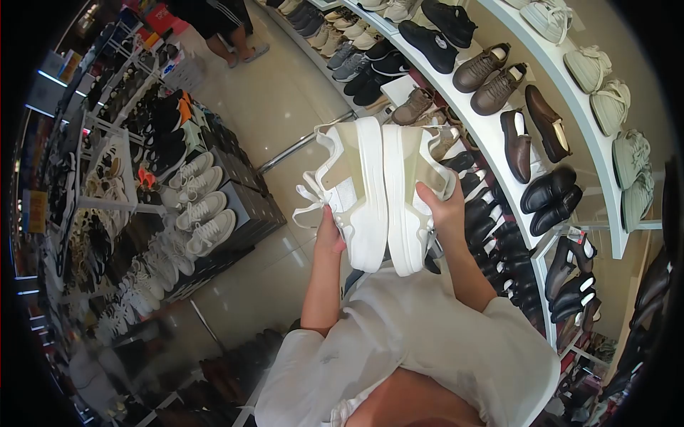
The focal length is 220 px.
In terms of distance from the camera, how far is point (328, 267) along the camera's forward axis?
42.1cm

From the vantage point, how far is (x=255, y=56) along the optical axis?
146.3 centimetres

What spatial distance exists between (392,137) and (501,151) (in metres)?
0.50

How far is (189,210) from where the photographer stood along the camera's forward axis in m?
0.77

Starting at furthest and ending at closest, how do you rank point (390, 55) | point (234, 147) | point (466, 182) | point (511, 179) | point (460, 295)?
point (234, 147), point (390, 55), point (466, 182), point (511, 179), point (460, 295)

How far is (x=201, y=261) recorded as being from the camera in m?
0.86

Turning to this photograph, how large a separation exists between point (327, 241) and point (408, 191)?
176 millimetres

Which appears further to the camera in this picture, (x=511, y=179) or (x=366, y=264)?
(x=511, y=179)

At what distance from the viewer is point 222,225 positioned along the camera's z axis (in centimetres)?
80.8

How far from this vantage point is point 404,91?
0.98m

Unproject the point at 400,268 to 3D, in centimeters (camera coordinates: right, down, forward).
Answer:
(9.4, 9.6, 35.2)

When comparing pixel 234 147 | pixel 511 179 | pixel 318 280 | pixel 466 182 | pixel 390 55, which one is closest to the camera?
pixel 318 280

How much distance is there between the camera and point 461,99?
59.5 cm

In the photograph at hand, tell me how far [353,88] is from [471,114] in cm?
72.1

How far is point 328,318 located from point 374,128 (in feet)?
1.23

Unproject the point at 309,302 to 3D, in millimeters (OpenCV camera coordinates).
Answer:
(-71, 187, 419)

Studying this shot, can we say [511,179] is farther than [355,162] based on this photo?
Yes

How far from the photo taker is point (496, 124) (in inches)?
23.08

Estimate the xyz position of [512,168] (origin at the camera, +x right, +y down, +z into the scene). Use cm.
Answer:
(55.9, -14.2, 56.1)

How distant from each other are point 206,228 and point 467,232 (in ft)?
3.68

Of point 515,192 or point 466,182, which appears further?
point 466,182

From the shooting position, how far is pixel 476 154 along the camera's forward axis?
92.1 centimetres

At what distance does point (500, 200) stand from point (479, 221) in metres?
0.14
